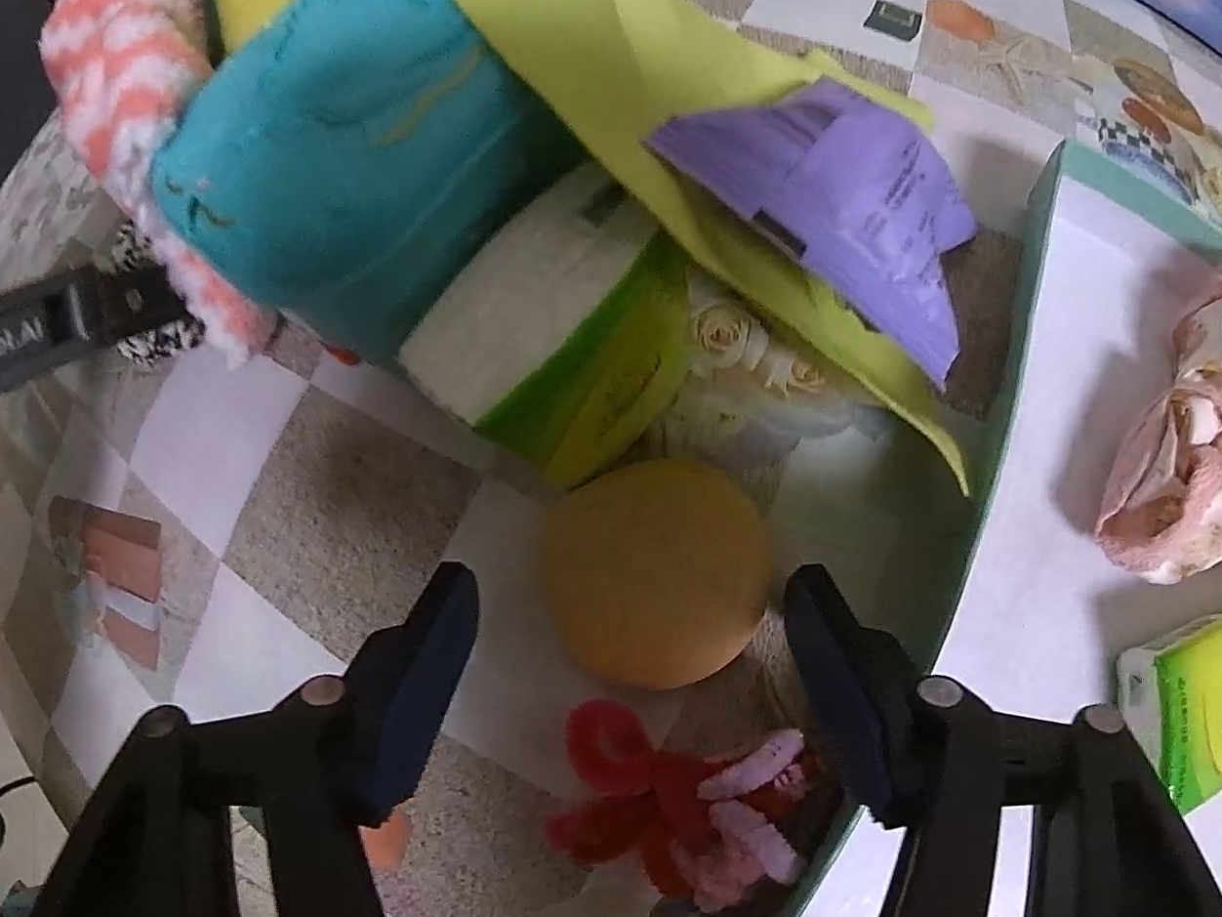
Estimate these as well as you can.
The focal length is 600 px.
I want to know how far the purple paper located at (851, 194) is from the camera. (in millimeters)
Roughly 86 mm.
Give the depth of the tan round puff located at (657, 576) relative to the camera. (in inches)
Roughly 4.6 in.
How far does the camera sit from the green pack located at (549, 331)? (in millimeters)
Roughly 84 mm.
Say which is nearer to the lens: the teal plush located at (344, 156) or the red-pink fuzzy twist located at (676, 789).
The teal plush.
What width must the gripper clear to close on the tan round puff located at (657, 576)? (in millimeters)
Roughly 49 mm.
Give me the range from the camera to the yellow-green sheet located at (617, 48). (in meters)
Roughly 0.085 m.
